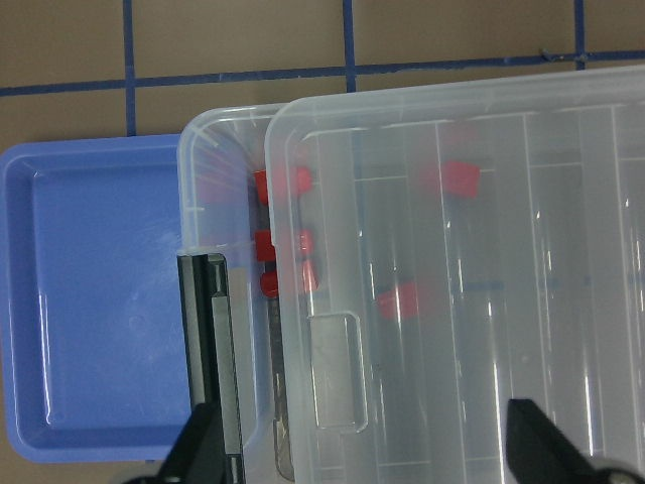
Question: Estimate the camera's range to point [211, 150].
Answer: 0.355m

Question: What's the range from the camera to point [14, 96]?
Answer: 0.507m

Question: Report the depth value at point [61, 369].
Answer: 0.505m

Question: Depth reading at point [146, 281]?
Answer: 0.502m

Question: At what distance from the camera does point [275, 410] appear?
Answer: 0.495m

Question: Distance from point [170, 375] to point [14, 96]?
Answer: 0.348m

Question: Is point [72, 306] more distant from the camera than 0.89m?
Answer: no

